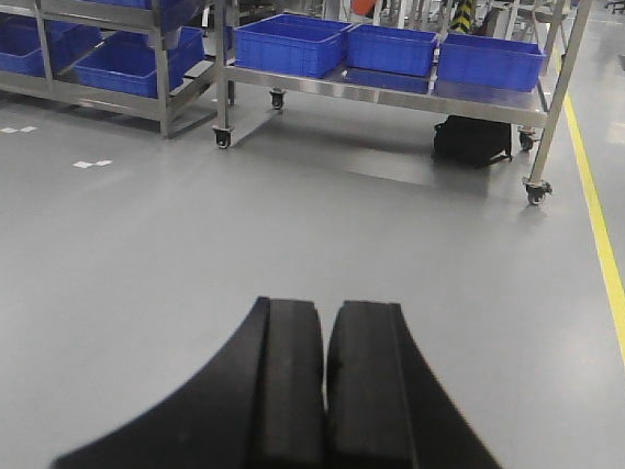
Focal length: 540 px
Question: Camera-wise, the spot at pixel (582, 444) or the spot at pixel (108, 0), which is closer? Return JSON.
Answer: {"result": "spot at pixel (582, 444)"}

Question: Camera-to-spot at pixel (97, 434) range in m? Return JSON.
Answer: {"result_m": 1.17}

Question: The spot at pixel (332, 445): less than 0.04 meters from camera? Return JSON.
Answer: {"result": false}

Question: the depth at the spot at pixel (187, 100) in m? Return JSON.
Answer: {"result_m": 2.66}

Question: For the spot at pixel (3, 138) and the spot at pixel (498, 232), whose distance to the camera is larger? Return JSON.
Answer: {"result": "spot at pixel (3, 138)"}

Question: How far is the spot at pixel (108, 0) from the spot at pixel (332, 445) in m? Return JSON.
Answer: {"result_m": 2.70}

